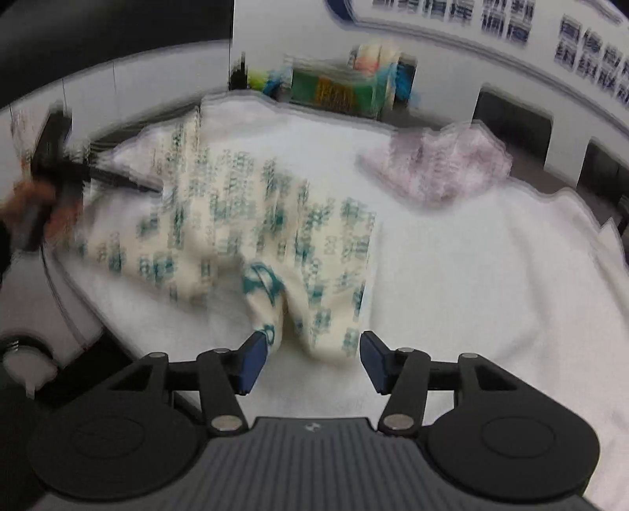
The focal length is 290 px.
How far from the camera would you say the spot at pixel (276, 383) is (inches)? Answer: 8.2 inches
How far from the camera would you say the spot at pixel (400, 384) is (inches)? Answer: 2.9 inches
How far from the camera would you say the spot at pixel (179, 80) is (inches)? Answer: 74.1 inches
How far from the camera would you say the spot at pixel (168, 81) is (inches)? Answer: 70.7 inches
How far from the camera would you say the spot at pixel (367, 201) is (inches)? Answer: 17.1 inches
How far from the camera would you say the spot at pixel (217, 313) is (inches)? Answer: 10.1 inches
Give the depth of the spot at pixel (278, 56) relative to the camera. [inches] Answer: 91.4 inches
In the actual world, the spot at pixel (179, 80) is how far from the spot at pixel (168, 81) (inches)? Answer: 4.5 inches
